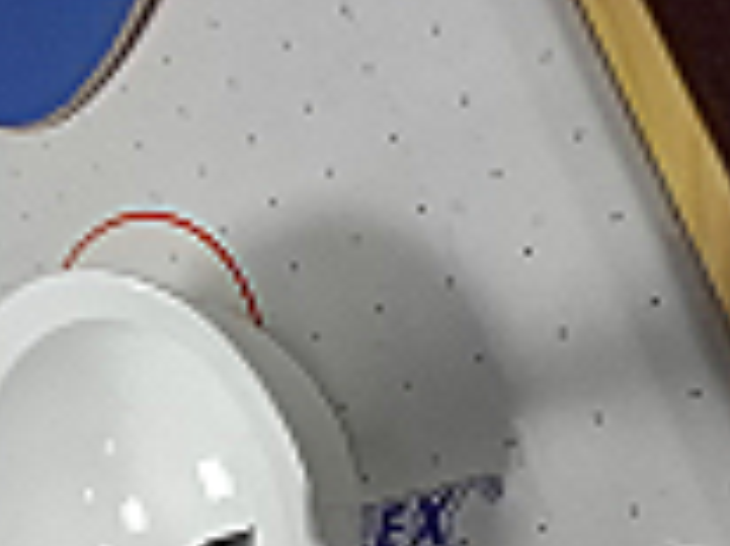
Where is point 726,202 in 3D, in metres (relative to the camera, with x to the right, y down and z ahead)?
(0.087, -0.017, 0.155)

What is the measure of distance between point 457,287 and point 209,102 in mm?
123

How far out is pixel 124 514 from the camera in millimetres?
237

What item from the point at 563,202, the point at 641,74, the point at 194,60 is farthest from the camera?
the point at 194,60

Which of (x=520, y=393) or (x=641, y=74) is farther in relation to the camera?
(x=520, y=393)

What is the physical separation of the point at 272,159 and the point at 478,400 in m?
0.112

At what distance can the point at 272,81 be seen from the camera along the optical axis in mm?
234

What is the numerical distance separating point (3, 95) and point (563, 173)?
0.825 feet

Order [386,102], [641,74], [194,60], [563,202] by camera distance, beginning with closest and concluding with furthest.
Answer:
[641,74] → [563,202] → [386,102] → [194,60]

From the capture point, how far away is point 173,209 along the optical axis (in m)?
0.257

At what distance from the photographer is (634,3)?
16.7cm

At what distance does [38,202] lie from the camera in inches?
11.59

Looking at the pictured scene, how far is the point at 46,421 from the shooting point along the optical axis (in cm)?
23.5

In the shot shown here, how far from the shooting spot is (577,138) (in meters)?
0.186

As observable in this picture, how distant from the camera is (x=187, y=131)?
0.253 meters

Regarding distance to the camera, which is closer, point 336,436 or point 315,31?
point 336,436

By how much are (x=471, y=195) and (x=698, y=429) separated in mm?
91

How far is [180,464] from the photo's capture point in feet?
0.744

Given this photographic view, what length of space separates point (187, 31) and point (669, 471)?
0.745ft

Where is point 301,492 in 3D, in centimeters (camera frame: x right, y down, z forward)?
(-1.6, 5.5, 15.8)

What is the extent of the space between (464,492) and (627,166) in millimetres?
109

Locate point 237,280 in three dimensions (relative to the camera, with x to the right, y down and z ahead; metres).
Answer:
(-0.048, 0.003, 0.242)

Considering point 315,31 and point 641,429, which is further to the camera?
point 315,31
